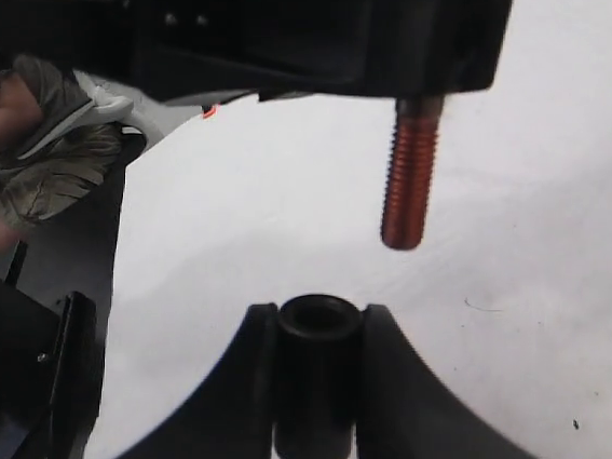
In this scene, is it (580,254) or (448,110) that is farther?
(448,110)

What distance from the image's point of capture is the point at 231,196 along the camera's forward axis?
1.623 feet

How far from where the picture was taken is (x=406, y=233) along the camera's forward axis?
4.23 inches

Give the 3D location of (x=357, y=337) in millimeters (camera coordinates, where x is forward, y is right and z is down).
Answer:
(112, 11, 23)

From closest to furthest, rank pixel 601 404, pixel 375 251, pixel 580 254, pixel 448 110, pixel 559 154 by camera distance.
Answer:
pixel 601 404, pixel 580 254, pixel 559 154, pixel 375 251, pixel 448 110

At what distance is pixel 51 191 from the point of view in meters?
1.32

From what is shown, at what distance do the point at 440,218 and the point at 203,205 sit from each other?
258 mm

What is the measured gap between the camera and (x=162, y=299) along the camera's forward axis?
44.8cm

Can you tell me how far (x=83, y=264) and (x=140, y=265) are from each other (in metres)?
0.09

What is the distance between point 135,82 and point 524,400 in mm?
211

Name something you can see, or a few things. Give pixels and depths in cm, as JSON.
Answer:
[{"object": "black sleeve", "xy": [316, 383], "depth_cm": 11.4}]

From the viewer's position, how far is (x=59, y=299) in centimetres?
49.2

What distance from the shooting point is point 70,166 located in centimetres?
133.5

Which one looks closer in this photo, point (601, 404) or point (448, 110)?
point (601, 404)

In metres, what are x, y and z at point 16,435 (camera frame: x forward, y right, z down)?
(0.410, -0.216, 0.154)

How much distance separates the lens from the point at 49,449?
388mm

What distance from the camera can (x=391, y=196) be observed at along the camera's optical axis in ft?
0.35

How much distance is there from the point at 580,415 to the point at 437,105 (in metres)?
0.18
